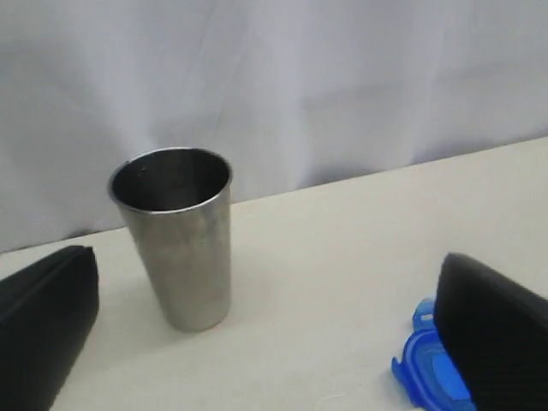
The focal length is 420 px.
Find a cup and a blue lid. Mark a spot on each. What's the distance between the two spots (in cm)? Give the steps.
Cup: pixel (169, 193), depth ≈ 35.7 cm
Blue lid: pixel (426, 372), depth ≈ 32.4 cm
Difference across the image ≈ 24.6 cm
Depth difference = 35.7 - 32.4 = 3.3 cm
Distance = √(difference across the image² + depth difference²) = √(24.6² + 3.3²) = 24.8 cm
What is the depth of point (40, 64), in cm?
36.6
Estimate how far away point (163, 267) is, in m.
0.312
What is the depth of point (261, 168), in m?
0.519
